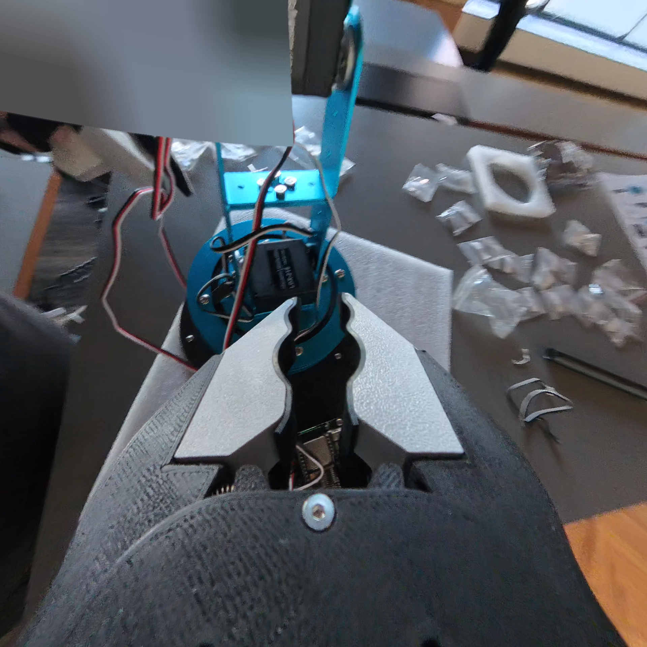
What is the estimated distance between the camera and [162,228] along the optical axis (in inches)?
10.79

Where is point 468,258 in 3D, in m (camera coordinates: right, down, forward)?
(0.195, -0.087, 0.365)

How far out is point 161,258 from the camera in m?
0.27

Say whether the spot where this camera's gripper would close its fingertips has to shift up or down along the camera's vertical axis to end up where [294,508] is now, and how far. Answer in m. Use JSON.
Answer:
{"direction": "down", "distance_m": 0.048}

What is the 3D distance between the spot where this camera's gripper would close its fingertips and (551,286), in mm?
398

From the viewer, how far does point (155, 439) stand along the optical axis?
6.7cm

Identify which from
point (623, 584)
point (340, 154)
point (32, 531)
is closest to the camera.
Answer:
point (340, 154)

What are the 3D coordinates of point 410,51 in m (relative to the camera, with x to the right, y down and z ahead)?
(0.411, -1.291, 1.286)

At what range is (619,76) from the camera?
3.14 m

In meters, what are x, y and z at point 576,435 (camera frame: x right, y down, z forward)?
(0.289, 0.128, 0.310)

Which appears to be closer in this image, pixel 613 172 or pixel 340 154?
pixel 340 154

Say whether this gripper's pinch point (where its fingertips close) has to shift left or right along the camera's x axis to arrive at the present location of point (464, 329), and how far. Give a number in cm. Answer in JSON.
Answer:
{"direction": "right", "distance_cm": 17.0}

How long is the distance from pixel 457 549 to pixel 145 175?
27.6 centimetres

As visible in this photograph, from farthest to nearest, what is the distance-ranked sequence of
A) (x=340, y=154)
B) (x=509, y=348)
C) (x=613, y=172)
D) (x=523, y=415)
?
(x=613, y=172), (x=509, y=348), (x=523, y=415), (x=340, y=154)

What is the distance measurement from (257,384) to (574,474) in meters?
0.39

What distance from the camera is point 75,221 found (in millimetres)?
1295

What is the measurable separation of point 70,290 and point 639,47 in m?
5.97

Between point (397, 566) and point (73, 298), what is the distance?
1.56 metres

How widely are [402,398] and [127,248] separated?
0.971 feet

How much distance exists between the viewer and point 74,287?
1179mm

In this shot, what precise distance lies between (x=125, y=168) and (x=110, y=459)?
217mm

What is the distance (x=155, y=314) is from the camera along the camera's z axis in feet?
0.81

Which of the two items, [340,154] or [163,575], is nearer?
[163,575]

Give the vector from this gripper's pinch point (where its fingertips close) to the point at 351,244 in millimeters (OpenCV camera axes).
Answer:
(35, -81, 170)

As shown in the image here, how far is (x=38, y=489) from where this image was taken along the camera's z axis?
0.20 m

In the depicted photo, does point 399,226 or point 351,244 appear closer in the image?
point 351,244

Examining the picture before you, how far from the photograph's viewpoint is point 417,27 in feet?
4.54
